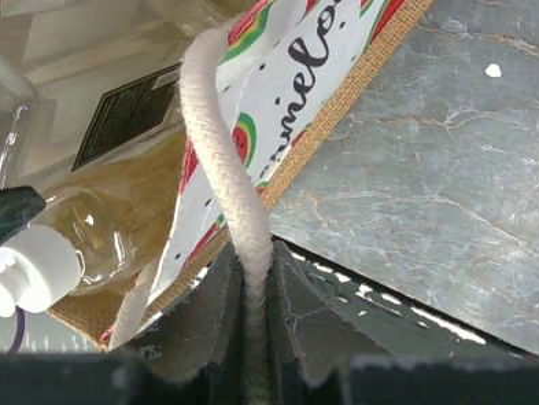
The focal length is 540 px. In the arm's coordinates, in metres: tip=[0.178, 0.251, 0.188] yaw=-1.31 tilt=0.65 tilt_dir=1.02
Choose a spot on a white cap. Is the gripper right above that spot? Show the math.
White cap: at (37, 269)
Spot straight below the gripper: (406, 108)
Error right in the picture ≈ -0.092 m
Error up in the picture ≈ -0.029 m
Picture right, in the arm's axes = (cos(yaw), sin(yaw)) = (cos(-1.31), sin(-1.31)) = (0.258, -0.966)
Picture up, in the arm's axes = (-sin(yaw), cos(yaw)) = (0.966, 0.258)
Move = error right × picture right + error up × picture up = -0.092 × (0.258, -0.966) + (-0.029) × (0.966, 0.258) = (-0.052, 0.081) m
Target = tip + move = (0.178, 0.251) + (-0.052, 0.081) = (0.126, 0.332) m
Length of the move = √((-0.052)² + 0.081²) = 0.096 m
Lined up (within 0.02 m)? 0.096 ≥ 0.02, so no
